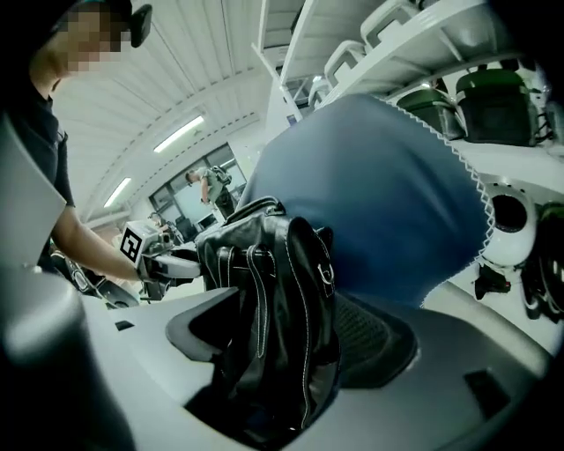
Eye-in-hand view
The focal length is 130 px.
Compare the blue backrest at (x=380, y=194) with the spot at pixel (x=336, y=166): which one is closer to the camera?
The blue backrest at (x=380, y=194).
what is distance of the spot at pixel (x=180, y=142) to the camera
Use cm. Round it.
281 cm.
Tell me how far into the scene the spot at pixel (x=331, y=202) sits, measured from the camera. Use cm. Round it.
19 cm.
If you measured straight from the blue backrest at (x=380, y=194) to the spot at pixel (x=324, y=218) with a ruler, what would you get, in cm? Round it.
9 cm.
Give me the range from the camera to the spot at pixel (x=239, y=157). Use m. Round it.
3.80 m.
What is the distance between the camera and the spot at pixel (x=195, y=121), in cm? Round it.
205 cm.
